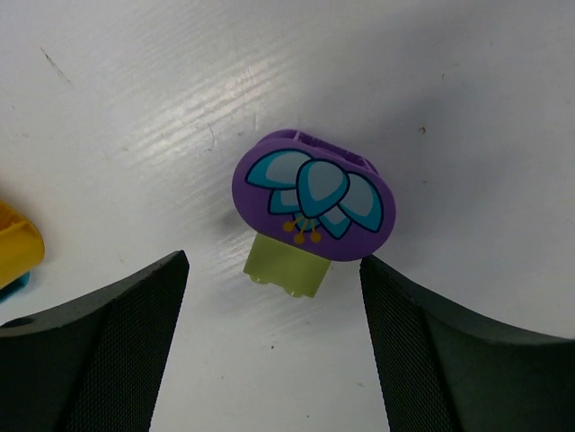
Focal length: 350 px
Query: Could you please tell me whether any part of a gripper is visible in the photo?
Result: Yes, two dark fingers are visible.
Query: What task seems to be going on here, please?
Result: The gripper seems to be picking up or putting down a small toy block piece on a flat surface.
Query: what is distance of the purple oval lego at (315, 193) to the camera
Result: about 5.1 in
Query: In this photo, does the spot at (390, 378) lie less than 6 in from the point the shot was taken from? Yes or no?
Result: yes
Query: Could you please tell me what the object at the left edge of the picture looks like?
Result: It is a partly visible yellow object with a rounded edge and a bit of blue beneath it.
